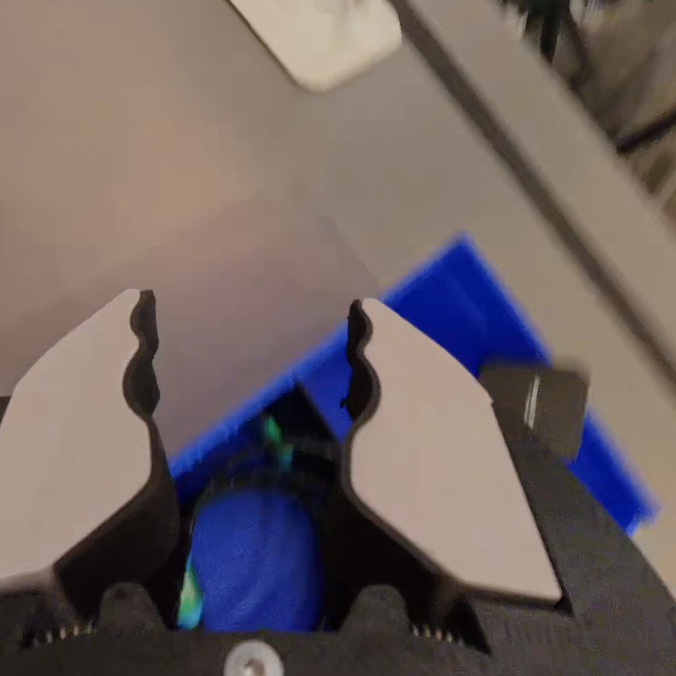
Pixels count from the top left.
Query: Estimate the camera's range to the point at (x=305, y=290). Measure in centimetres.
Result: 37.6cm
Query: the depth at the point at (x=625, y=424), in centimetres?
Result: 52.8cm
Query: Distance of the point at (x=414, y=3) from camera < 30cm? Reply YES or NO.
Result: NO
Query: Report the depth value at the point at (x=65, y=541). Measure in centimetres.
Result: 5.9cm
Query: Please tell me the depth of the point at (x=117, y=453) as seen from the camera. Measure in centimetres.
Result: 7.3cm
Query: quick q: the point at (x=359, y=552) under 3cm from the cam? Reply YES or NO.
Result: NO
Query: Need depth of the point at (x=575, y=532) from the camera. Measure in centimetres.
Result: 7.5cm
